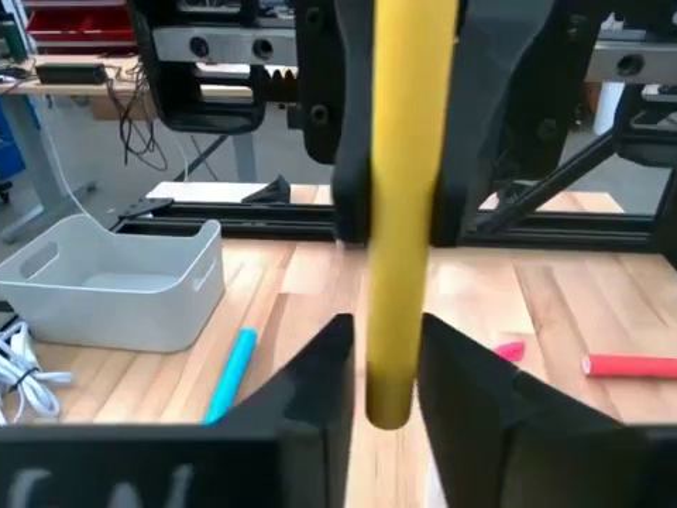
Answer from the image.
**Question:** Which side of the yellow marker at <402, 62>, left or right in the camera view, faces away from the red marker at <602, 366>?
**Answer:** Left

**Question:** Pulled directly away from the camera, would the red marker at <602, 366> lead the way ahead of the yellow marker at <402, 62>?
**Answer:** Yes

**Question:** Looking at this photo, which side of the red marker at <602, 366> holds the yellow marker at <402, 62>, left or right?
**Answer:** Left

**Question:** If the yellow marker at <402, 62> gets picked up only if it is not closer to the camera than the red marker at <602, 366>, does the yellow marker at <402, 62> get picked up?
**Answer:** No

